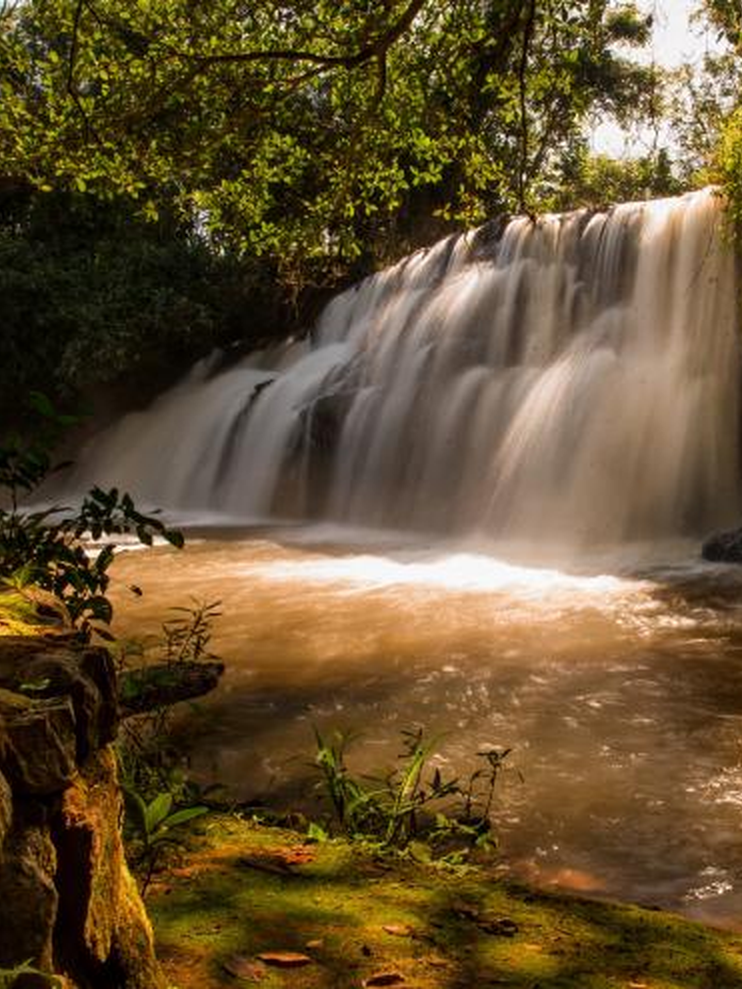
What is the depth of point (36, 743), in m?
1.469
